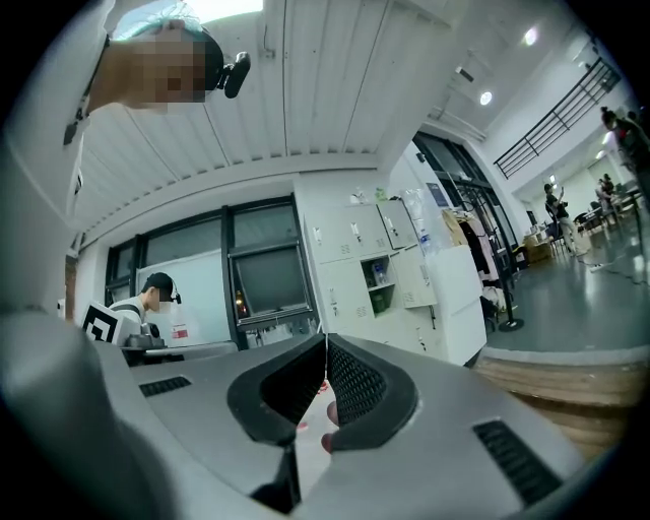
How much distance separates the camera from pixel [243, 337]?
about 151 centimeters
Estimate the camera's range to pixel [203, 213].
about 176 centimeters
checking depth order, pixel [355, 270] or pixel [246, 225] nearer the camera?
pixel [355, 270]
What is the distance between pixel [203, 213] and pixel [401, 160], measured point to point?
about 317 centimeters
